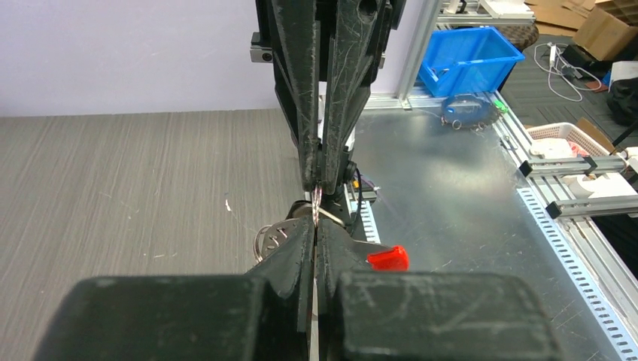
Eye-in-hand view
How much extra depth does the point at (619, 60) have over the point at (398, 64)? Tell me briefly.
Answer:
By about 170.7 cm.
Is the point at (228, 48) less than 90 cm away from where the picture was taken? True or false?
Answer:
True.
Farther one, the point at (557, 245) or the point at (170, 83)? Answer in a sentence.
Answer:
That would be the point at (170, 83).
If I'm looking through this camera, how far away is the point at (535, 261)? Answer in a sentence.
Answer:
The camera is 60.3 cm from the point at (535, 261).
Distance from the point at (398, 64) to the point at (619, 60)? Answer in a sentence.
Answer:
That's roughly 282.4 cm.
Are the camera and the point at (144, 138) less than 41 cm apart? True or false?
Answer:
False.
